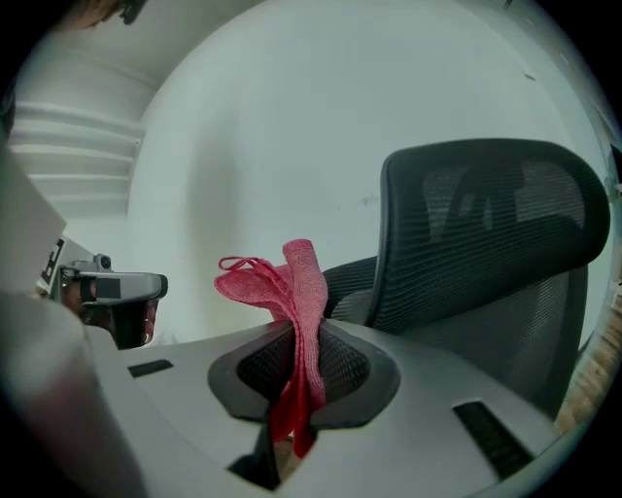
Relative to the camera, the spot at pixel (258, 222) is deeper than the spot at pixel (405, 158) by 206 millimetres.
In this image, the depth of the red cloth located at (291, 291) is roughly 100 millimetres.
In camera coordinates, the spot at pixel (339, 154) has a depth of 231 millimetres.
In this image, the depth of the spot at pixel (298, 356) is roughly 91 millimetres.
